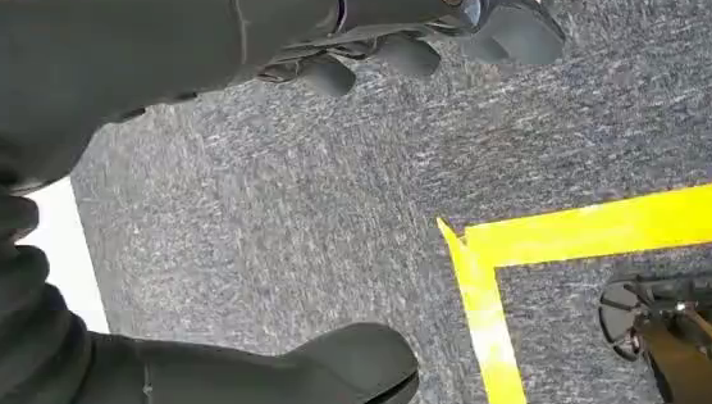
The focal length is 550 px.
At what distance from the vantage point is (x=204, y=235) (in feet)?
4.314

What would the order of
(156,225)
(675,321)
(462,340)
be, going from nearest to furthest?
(675,321), (462,340), (156,225)

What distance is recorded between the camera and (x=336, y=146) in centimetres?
98.9

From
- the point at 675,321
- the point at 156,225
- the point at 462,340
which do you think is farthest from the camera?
the point at 156,225

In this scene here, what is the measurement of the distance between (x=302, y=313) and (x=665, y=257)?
28.54 inches

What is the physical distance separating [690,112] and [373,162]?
1.636 ft

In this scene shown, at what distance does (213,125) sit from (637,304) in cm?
90.1

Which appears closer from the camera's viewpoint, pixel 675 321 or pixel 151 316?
pixel 675 321

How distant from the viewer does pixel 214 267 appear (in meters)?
1.314

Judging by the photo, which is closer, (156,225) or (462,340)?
(462,340)

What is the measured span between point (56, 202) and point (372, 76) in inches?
48.99

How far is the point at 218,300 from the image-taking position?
4.399ft

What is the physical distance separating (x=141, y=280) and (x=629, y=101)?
1.333m

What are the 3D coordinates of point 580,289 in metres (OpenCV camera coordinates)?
(0.308, 0.120, 0.726)

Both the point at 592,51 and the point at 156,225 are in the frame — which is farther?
the point at 156,225

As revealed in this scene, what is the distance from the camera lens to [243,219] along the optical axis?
120.9cm

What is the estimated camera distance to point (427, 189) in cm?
87.5

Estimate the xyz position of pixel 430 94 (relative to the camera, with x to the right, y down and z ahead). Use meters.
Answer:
(0.115, -0.164, 0.834)

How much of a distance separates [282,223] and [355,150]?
0.847 feet

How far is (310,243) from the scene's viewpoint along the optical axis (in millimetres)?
1089

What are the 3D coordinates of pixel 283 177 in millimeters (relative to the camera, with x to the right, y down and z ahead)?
(-137, -48, 1099)

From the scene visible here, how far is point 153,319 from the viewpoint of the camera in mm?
1575

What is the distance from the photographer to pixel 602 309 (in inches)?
27.59
